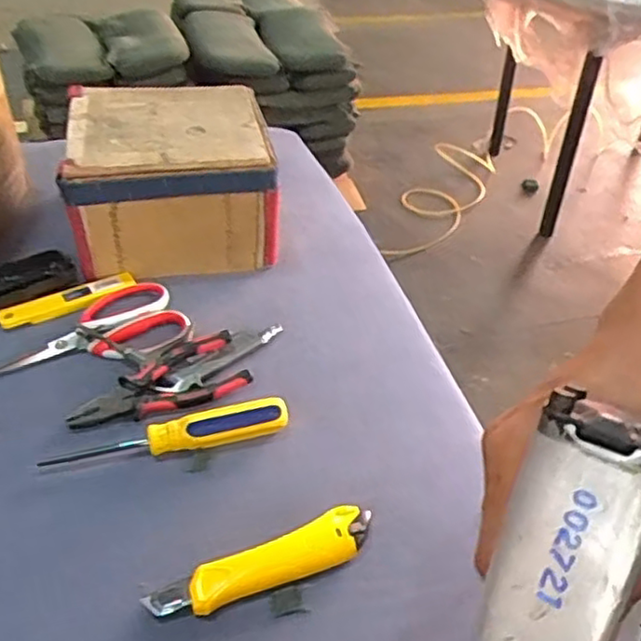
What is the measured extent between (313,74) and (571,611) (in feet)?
6.414

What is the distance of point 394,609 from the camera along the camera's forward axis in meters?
0.457

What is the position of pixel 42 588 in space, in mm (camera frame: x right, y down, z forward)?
(-191, 184, 462)

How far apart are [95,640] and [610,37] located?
5.841ft

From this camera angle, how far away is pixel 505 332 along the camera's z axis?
186.4cm

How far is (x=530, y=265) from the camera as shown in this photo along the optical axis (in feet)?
6.934

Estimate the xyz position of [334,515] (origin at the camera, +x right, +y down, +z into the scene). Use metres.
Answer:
(0.010, 0.143, 0.494)

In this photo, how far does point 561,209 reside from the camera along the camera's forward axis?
2358 millimetres

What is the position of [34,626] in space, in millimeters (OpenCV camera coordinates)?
(-187, 201, 442)

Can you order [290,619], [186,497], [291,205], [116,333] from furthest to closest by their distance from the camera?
[291,205]
[116,333]
[186,497]
[290,619]

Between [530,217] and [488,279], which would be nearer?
[488,279]

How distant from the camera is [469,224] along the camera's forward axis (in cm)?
232.2

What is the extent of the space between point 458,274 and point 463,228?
1.052ft

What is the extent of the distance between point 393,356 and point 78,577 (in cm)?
35.0

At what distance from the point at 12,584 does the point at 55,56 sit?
68.23 inches

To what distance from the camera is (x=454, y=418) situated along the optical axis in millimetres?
613

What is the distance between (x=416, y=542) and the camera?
495mm

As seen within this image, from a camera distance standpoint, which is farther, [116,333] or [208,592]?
[116,333]

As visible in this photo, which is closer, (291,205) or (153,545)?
(153,545)

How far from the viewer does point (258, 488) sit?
0.523 m

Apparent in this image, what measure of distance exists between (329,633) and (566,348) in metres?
1.525

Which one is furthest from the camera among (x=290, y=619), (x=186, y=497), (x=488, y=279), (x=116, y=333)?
(x=488, y=279)

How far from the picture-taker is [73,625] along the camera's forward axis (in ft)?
1.446
